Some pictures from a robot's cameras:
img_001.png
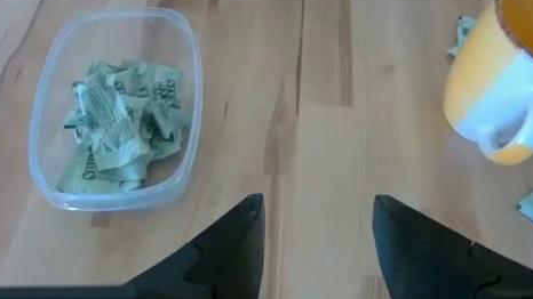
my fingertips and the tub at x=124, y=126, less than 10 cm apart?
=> No
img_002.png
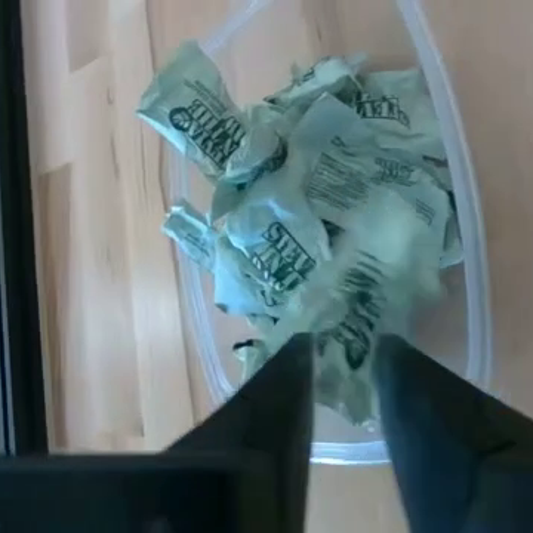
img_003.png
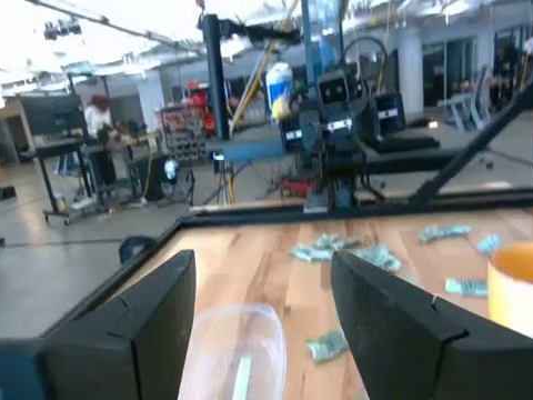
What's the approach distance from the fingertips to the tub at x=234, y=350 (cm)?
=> 16.5
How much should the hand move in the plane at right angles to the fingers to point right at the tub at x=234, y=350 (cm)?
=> left: 0.8 / down: 18.2
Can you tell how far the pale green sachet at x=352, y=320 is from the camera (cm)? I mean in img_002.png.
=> 13.3
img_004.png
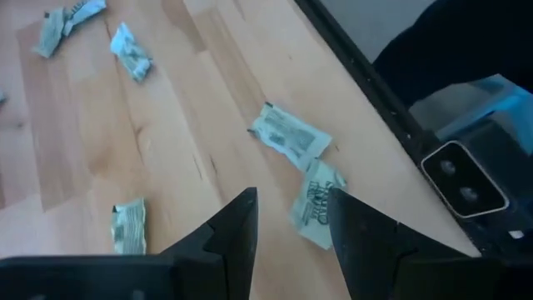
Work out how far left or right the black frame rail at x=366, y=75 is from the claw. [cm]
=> right: 7.0
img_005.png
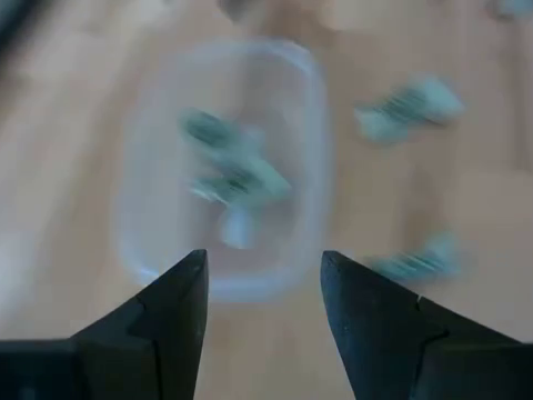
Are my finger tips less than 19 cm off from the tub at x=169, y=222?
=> Yes
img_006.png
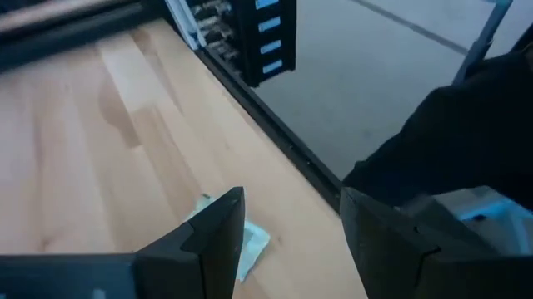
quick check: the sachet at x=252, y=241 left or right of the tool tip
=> left
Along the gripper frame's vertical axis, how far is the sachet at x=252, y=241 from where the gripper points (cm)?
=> down: 5.9
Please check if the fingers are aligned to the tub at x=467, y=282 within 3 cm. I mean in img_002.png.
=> No
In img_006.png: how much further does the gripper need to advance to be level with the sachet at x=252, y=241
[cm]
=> 4.8
